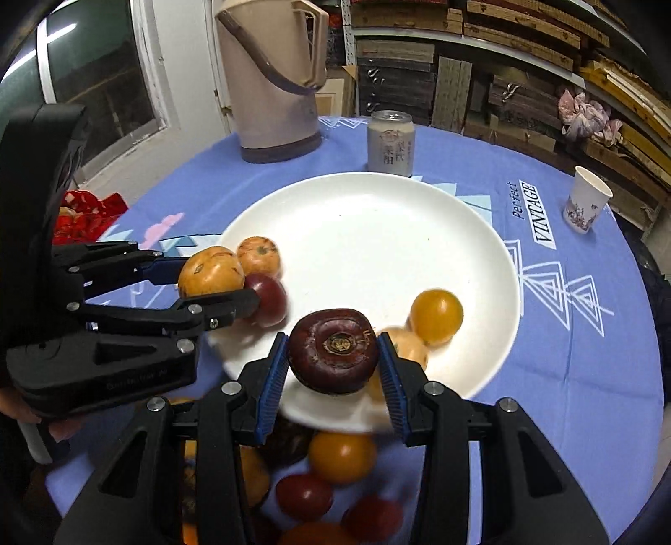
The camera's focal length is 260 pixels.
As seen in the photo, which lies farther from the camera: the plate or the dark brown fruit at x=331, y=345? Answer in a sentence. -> Between the plate and the dark brown fruit at x=331, y=345, the more distant from the lens is the plate.
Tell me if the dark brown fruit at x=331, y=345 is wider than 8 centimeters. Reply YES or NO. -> NO.
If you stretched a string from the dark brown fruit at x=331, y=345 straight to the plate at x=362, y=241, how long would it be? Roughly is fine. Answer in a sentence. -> The actual distance between the dark brown fruit at x=331, y=345 and the plate at x=362, y=241 is close to 15 centimeters.
